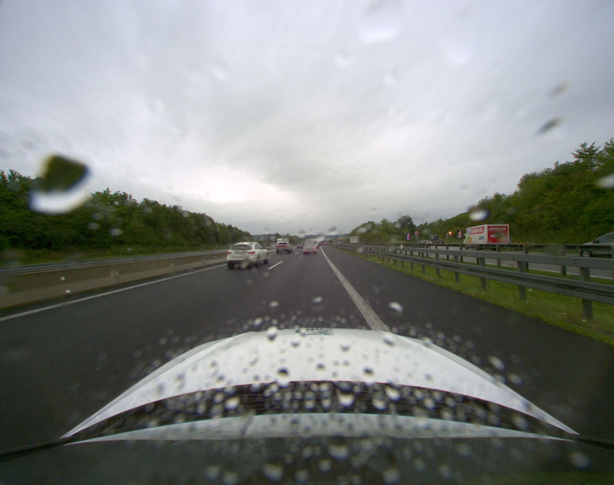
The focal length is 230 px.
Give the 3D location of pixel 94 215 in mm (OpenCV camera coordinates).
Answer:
(-32728, -3815, 34722)

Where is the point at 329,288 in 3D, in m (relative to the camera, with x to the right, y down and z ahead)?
(0.58, 1.55, 7.55)

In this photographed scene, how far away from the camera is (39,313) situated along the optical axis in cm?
526

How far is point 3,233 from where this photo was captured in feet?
80.6

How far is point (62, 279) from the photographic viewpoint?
22.6 feet

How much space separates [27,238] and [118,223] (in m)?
12.2

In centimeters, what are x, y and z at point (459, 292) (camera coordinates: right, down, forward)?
(430, 148, 666)

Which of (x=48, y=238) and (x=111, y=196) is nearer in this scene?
(x=48, y=238)

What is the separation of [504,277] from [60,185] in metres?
51.1

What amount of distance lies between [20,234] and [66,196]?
11543mm

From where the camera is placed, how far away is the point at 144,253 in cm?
4302

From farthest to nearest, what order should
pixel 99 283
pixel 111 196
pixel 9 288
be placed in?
pixel 111 196 > pixel 99 283 > pixel 9 288

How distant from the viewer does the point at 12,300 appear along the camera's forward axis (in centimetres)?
579

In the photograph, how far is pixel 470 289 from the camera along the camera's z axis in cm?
688

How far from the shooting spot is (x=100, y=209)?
36.3 metres

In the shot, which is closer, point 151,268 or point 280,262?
point 151,268

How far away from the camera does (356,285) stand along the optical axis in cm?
798

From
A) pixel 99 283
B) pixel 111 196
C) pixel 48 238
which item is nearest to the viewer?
pixel 99 283

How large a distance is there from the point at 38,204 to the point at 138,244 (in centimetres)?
1899

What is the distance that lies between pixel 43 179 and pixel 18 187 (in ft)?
13.6

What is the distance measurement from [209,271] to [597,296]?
13884mm

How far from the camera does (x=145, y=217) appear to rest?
50857 millimetres
